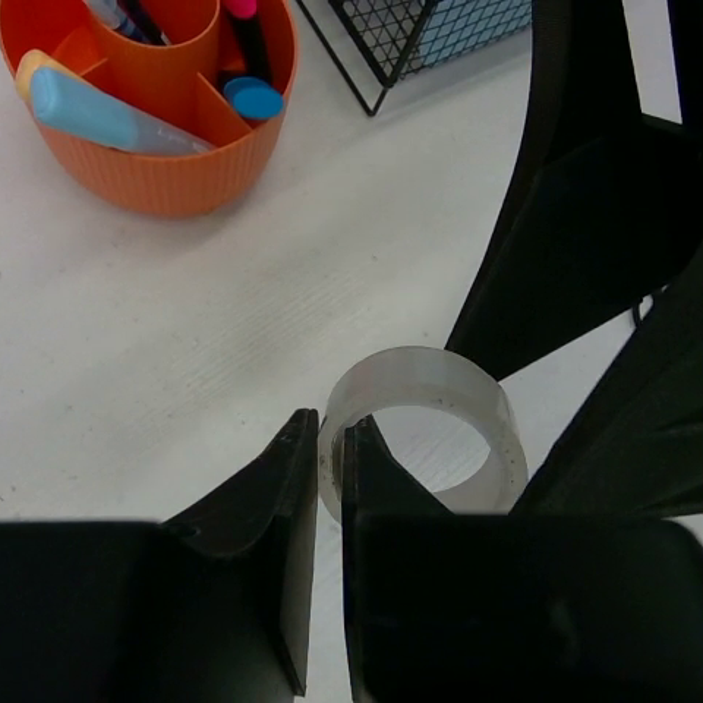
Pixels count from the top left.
The span of the blue highlighter at (254, 98) from edge to edge is 0.020 m.
The blue highlighter at (254, 98) has a depth from the camera of 0.286 m.
